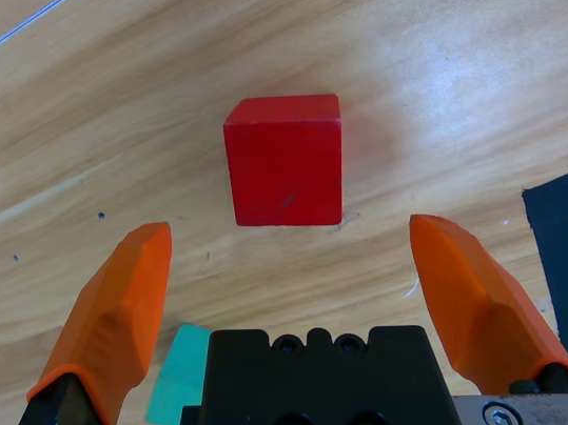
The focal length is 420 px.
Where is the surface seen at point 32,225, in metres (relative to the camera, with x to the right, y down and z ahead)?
(-0.136, 0.007, 0.217)

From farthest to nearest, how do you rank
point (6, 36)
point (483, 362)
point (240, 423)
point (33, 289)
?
1. point (33, 289)
2. point (6, 36)
3. point (483, 362)
4. point (240, 423)

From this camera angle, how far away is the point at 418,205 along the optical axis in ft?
0.62

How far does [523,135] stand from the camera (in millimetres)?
171

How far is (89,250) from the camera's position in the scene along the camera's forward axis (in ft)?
0.73

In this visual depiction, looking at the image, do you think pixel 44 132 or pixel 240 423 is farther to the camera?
pixel 44 132

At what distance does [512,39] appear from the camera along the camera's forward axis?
0.15 meters

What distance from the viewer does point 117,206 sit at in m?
0.21

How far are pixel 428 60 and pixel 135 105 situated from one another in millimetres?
123

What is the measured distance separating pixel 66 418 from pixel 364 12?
0.15m

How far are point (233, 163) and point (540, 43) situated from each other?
12.1 centimetres

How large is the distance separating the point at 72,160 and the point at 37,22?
62mm

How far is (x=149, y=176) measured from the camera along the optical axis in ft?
0.64

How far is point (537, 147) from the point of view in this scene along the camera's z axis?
0.566 feet

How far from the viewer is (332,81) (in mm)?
168

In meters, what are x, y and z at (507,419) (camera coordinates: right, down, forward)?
(0.038, 0.035, 0.071)

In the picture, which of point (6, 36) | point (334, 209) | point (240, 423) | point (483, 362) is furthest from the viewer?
point (6, 36)

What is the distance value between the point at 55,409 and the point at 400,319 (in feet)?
0.60

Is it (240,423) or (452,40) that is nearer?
(240,423)

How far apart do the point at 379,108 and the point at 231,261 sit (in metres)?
0.10

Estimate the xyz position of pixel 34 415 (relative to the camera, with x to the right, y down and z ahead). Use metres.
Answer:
(-0.043, 0.035, 0.070)

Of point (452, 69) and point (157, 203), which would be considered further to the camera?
point (157, 203)

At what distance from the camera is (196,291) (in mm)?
227
